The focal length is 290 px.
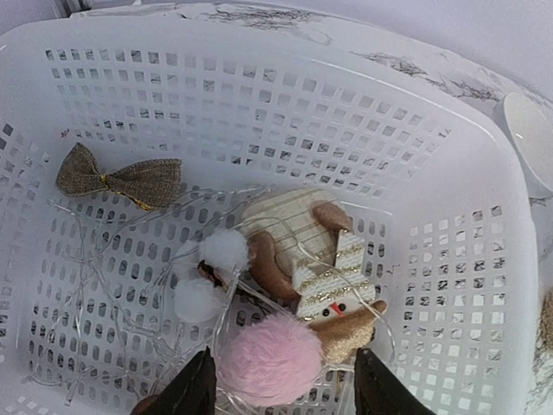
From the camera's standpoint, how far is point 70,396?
141mm

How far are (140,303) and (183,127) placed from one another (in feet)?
0.39

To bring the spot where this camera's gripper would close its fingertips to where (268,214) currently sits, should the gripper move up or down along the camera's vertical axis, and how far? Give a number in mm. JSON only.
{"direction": "up", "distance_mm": 52}

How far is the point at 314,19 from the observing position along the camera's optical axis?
282mm

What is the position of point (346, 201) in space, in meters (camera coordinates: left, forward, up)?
(-0.048, 0.217, 0.009)

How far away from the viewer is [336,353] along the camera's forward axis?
0.17m

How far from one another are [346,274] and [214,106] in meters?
0.13

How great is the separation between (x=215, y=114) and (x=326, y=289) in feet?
0.41

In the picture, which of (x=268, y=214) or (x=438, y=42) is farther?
(x=438, y=42)

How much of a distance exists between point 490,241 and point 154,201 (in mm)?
218

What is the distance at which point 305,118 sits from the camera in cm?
15.9

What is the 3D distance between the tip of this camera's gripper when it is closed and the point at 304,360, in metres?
0.06

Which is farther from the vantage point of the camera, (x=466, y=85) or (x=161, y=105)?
(x=466, y=85)

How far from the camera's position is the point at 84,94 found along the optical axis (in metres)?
0.15

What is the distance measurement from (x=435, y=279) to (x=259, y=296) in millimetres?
120

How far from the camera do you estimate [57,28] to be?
4.34 inches

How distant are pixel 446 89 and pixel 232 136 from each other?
0.902 ft

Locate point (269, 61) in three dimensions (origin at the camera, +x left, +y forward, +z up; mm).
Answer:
(6, 130, 74)

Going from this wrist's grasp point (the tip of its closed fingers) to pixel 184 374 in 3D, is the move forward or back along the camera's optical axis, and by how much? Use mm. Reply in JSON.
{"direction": "back", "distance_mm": 19}

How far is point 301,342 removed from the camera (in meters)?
0.14

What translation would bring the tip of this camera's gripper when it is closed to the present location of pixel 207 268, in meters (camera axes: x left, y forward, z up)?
(0.042, 0.062, 0.023)

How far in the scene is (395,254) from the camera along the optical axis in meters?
0.21

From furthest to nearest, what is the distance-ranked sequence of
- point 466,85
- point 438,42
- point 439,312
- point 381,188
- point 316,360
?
point 438,42 > point 466,85 > point 381,188 > point 439,312 > point 316,360

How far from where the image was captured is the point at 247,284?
0.583 feet

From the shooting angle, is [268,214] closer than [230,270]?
No

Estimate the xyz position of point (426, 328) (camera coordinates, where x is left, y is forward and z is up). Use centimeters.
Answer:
(-9.9, 17.2, -7.9)

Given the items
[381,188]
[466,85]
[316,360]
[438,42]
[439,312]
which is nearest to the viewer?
[316,360]
